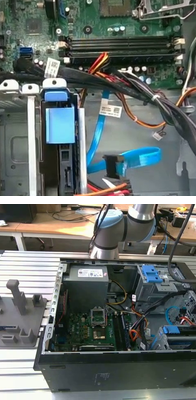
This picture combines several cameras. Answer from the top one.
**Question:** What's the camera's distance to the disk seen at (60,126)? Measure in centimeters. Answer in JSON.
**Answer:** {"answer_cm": 17.7}

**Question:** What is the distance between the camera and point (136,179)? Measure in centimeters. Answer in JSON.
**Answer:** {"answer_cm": 33.8}

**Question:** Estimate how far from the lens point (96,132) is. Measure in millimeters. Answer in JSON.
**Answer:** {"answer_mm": 281}

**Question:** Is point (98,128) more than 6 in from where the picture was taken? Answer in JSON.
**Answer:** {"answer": true}

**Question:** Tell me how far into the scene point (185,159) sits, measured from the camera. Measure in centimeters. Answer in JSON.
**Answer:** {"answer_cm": 29.1}

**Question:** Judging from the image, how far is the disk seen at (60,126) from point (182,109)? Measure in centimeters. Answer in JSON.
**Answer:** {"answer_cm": 19.0}

